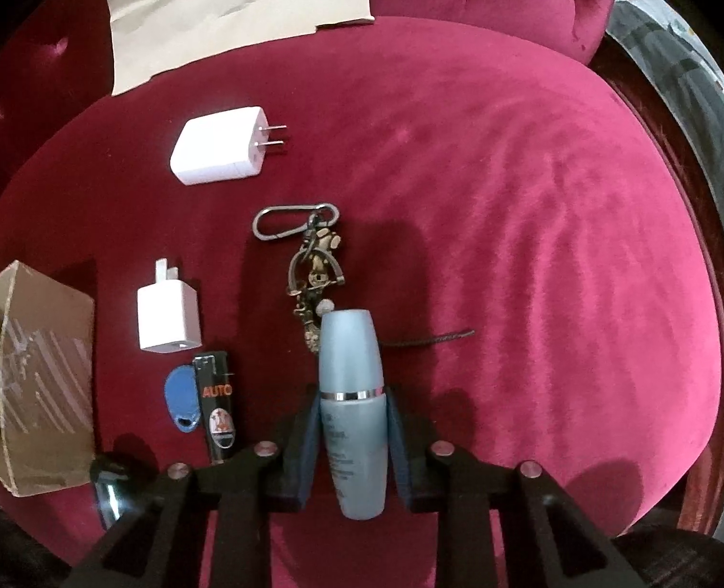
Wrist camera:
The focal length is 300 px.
true distance point column 435, row 471 to point column 403, row 136: 175 mm
extra camera distance point column 184, row 155 compared to point column 348, row 496: 31 mm
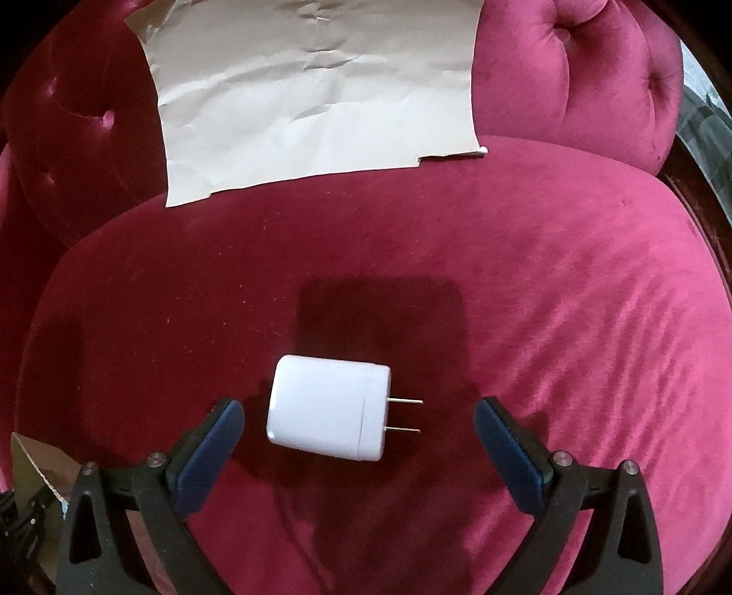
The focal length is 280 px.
true distance point column 249, row 368 to point column 153, row 373: 83 mm
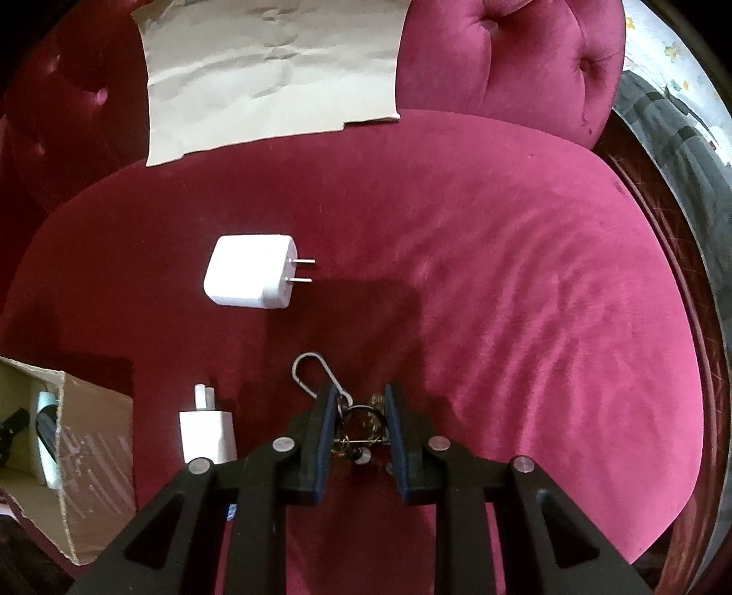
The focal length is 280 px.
true distance point column 488, row 94 to point column 323, row 219: 308 mm
